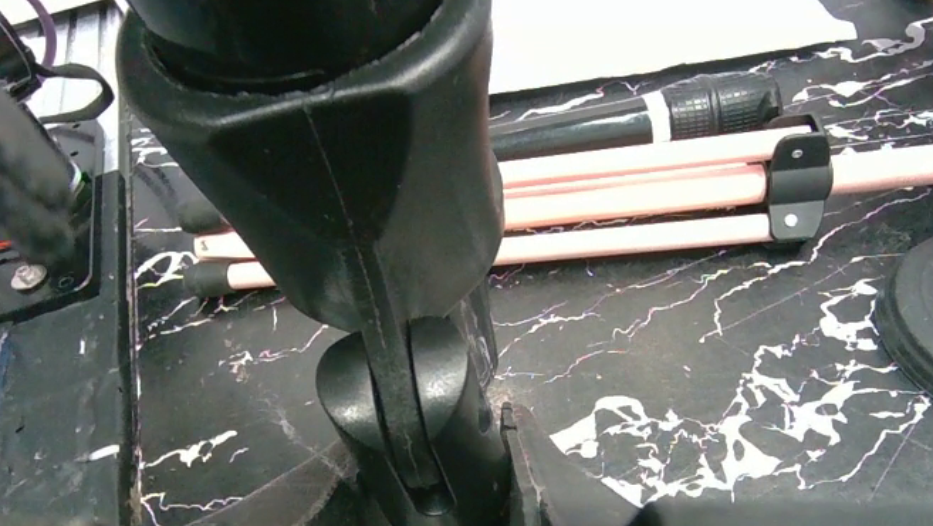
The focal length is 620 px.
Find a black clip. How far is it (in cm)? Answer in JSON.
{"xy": [801, 165], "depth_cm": 28.7}
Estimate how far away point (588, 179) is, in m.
0.300
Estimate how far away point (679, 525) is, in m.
0.034
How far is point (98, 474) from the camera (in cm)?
27.8
